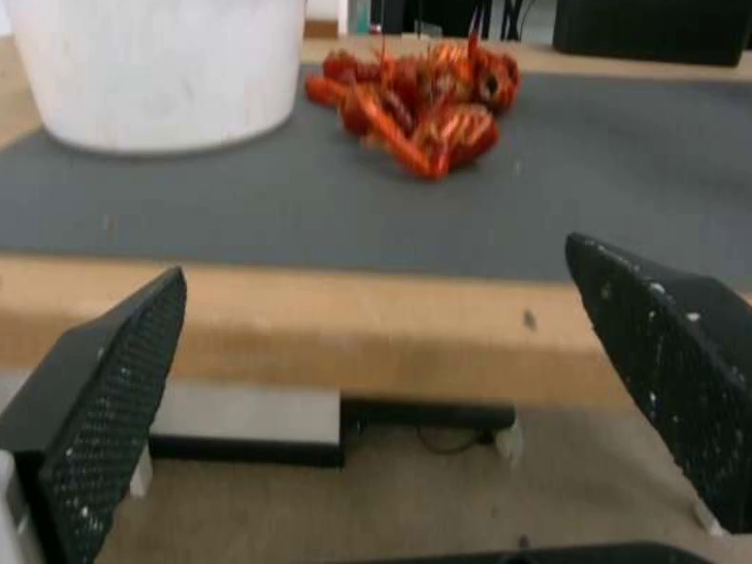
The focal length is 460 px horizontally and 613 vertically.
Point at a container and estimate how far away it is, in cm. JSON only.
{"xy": [162, 49], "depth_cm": 26.0}
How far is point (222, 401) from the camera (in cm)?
106.4
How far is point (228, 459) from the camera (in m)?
1.10
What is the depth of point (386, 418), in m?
1.15
